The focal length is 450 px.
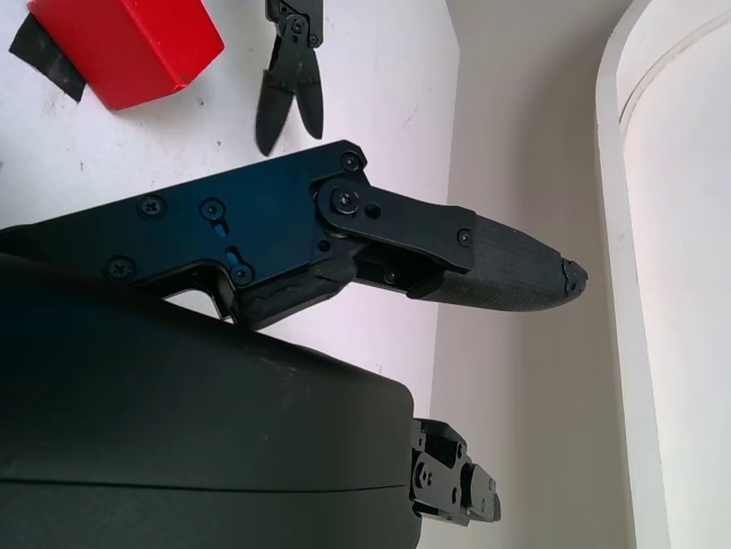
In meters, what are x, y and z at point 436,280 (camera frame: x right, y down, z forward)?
(0.013, 0.001, 0.097)

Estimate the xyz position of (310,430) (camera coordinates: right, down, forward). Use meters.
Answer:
(-0.011, 0.025, 0.073)

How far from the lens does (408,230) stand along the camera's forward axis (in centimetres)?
9.2

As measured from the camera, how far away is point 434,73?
80.7 cm

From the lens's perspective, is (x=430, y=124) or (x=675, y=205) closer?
(x=430, y=124)

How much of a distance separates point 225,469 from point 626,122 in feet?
3.946

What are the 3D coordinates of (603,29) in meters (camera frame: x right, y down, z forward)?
(0.556, -0.599, 1.081)

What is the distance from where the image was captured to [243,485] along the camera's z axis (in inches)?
2.50

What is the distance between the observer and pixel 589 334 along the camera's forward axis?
76.2cm

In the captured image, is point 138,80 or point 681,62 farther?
point 681,62

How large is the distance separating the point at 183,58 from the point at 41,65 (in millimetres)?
59

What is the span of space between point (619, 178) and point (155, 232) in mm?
874

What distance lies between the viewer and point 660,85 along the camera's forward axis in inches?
41.35

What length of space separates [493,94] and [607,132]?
31.3 centimetres

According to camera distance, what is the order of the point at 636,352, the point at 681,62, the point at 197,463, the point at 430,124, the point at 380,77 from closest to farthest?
1. the point at 197,463
2. the point at 380,77
3. the point at 636,352
4. the point at 430,124
5. the point at 681,62

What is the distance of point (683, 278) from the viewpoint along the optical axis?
0.821 meters

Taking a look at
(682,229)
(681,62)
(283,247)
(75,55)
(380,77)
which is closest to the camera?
(283,247)

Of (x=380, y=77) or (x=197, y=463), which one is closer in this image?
(x=197, y=463)

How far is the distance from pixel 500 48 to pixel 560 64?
0.486 feet

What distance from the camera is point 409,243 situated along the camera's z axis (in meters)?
0.091

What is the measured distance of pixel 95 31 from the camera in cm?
18.5

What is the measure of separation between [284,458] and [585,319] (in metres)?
0.803

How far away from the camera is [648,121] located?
101.6 centimetres
